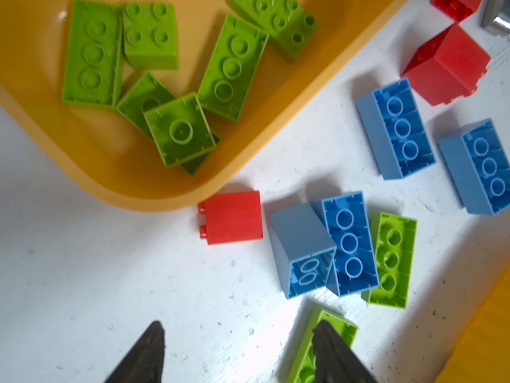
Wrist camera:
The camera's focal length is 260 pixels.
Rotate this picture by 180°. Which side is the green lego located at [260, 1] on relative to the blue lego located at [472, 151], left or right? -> right
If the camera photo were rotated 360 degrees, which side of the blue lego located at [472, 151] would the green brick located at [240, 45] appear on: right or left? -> left
